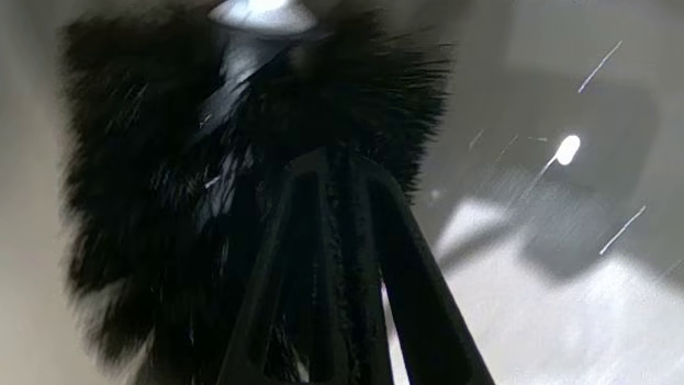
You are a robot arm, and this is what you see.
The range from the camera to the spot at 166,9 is 18.4 cm.
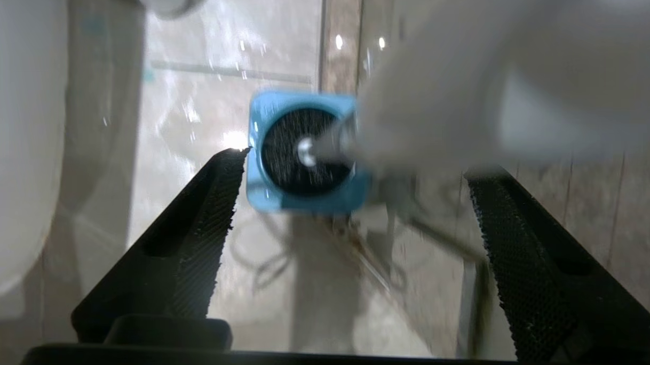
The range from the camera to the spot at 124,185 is 43.2 cm.
